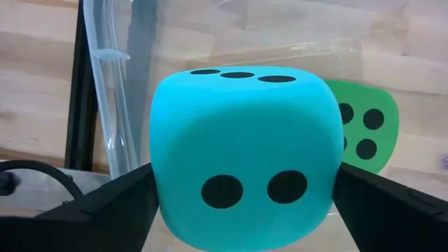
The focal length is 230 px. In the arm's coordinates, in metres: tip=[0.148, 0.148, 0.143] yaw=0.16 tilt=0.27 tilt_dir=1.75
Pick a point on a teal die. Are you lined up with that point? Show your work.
Teal die: pixel (241, 154)
Going straight down, the gripper lands at: (247, 167)
Gap right in the image: about -0.005 m
Gap up in the image: about 0.012 m
Image right, in the arm's axes = (cos(yaw), sin(yaw)) = (cos(0.16), sin(0.16)) = (0.987, 0.159)
Image up, in the arm's axes = (-sin(yaw), cos(yaw)) = (-0.159, 0.987)
Move = gap right * image right + gap up * image up = -0.005 * (0.987, 0.159) + 0.012 * (-0.159, 0.987) = (-0.007, 0.011) m
New position = tip + move = (0.148, 0.148) + (-0.007, 0.011) = (0.141, 0.159) m
Distance to move = sqrt((-0.007)^2 + 0.011^2) = 0.013 m
Lined up (within 0.02 m)? 0.013 < 0.02, so yes
